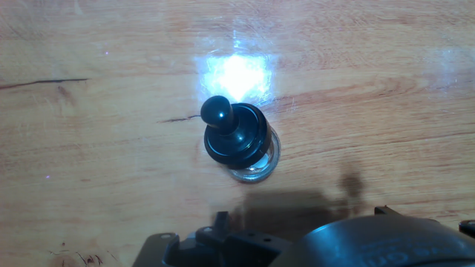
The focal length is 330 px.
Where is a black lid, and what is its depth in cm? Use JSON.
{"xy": [238, 129], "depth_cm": 29.9}
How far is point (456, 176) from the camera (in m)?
0.425
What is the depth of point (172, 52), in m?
0.424
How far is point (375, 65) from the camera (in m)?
0.423
